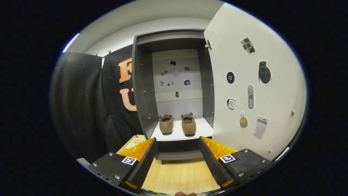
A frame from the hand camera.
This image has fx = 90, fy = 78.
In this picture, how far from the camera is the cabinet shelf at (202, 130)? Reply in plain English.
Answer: I'd estimate 45.1 centimetres.
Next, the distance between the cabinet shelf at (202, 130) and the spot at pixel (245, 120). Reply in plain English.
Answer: Straight line: 30.7 centimetres.
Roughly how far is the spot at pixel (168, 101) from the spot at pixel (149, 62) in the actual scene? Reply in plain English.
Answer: That's roughly 33.5 centimetres.
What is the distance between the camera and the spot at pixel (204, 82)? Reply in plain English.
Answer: It's about 53.2 centimetres away.
